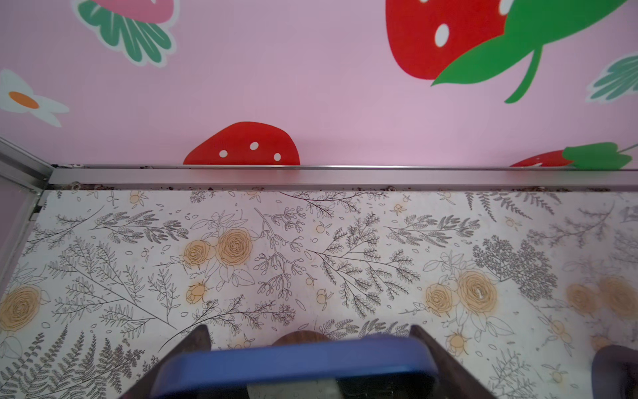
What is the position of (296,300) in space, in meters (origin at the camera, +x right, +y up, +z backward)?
(-0.014, -0.087, -0.229)

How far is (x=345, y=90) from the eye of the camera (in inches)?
8.10

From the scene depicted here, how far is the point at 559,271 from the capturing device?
240 mm

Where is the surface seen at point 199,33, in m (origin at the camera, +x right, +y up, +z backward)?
(-0.081, 0.120, -0.165)

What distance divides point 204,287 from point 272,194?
0.119m

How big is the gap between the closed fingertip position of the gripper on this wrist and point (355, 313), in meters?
0.146

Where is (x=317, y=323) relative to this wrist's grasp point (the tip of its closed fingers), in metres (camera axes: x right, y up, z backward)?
(0.008, -0.055, -0.127)

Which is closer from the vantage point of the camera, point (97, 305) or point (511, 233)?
point (97, 305)

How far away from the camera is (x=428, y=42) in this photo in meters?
0.169

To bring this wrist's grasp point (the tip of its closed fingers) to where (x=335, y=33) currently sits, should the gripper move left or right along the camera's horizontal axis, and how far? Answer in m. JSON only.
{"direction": "right", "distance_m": 0.019}

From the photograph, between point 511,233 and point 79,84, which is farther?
point 511,233

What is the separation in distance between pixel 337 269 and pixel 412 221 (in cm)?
10.3

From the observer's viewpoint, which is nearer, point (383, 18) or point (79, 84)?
point (383, 18)

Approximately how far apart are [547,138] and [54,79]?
1.636 feet

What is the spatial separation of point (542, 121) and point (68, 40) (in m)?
0.431

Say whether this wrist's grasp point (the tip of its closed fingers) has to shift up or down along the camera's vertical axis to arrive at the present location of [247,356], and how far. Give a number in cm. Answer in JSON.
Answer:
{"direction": "up", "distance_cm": 1.9}

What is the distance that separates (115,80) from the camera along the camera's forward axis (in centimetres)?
19.6

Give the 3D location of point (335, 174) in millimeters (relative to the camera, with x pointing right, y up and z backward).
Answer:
(33, 42, -294)

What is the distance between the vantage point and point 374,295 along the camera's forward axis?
230 millimetres

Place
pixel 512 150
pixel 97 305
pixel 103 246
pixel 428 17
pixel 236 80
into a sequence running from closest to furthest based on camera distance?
pixel 428 17 < pixel 236 80 < pixel 97 305 < pixel 103 246 < pixel 512 150

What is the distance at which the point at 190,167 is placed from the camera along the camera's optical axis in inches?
11.89

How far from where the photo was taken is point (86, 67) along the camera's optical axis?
187mm

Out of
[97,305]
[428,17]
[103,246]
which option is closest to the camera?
[428,17]

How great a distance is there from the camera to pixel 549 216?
0.861ft

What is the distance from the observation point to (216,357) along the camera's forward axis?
5.2cm

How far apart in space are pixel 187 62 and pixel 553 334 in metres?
0.409

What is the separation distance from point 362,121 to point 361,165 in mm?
72
